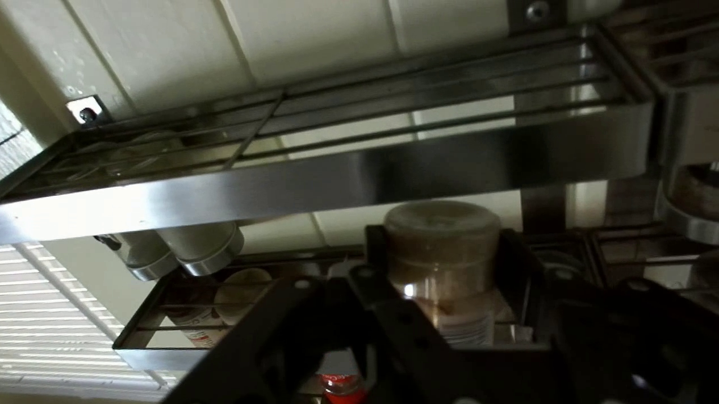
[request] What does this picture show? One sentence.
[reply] A black gripper is around a container on a wall-mounted metal rack, with a tiled wall behind and window blinds at the lower left.
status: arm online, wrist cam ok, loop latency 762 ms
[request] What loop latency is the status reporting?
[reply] 762 ms
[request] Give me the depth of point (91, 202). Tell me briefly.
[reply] The distance between the lens and point (91, 202) is 199 mm.
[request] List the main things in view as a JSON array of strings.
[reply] ["metal wire rack", "tiled wall", "jars and containers", "black gripper", "window blinds"]
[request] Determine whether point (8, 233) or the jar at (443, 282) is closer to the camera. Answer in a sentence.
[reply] Between the jar at (443, 282) and point (8, 233), the nearer to the camera turns out to be the jar at (443, 282).
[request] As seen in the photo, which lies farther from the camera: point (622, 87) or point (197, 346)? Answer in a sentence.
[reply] Comparing point (197, 346) and point (622, 87), the more distant object is point (197, 346).
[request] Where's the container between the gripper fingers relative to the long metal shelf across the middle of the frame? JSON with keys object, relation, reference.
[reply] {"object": "container between the gripper fingers", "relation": "under", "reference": "long metal shelf"}
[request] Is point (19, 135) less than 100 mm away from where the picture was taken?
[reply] no
